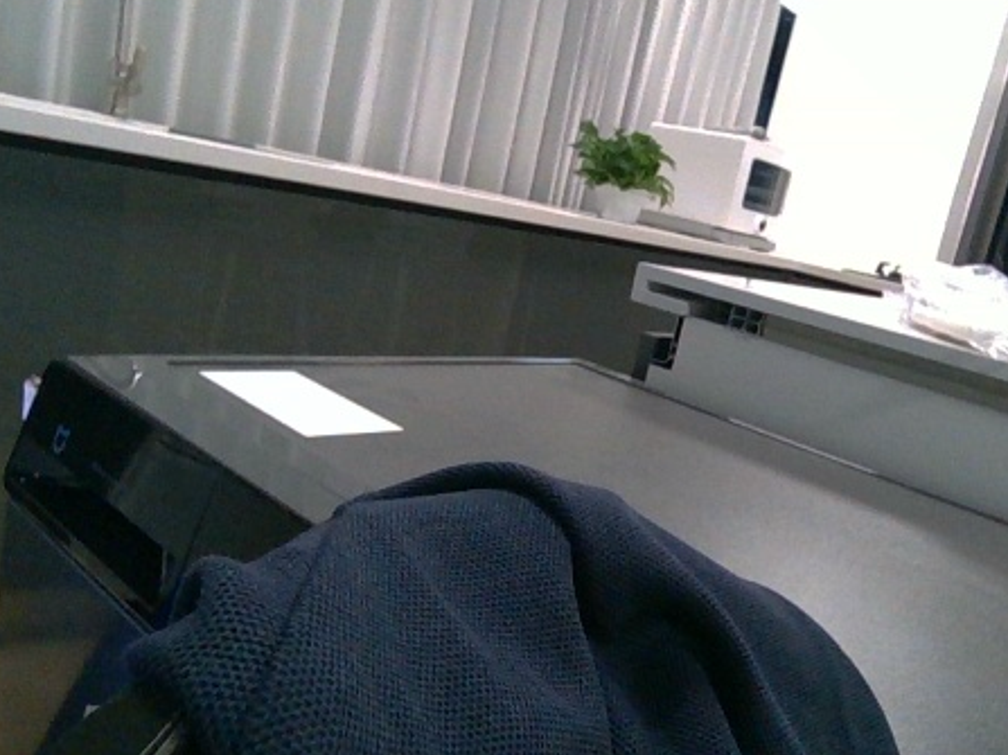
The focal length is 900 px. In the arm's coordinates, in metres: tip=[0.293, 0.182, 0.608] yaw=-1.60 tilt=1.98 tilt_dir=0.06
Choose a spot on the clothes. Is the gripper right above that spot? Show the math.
Clothes: pixel (522, 702)
Spot straight below the gripper: (621, 728)
Gap right in the image: about -0.012 m
Gap up in the image: about -0.009 m (measured in the arm's xy plane; from this camera angle, the point appears above the landing spot)
Image right, in the arm's axes = (cos(yaw), sin(yaw)) = (cos(-1.60), sin(-1.60)) = (-0.029, -1.000)
Image up, in the arm's axes = (-sin(yaw), cos(yaw)) = (1.000, -0.029)
Move = gap right * image right + gap up * image up = -0.012 * (-0.029, -1.000) + (-0.009) * (1.000, -0.029) = (-0.009, 0.012) m
Target = tip + move = (0.293, 0.182) + (-0.009, 0.012) = (0.284, 0.194) m
Length of the move = sqrt((-0.009)^2 + 0.012^2) = 0.015 m
Lined up (within 0.02 m)? 0.015 < 0.02, so yes
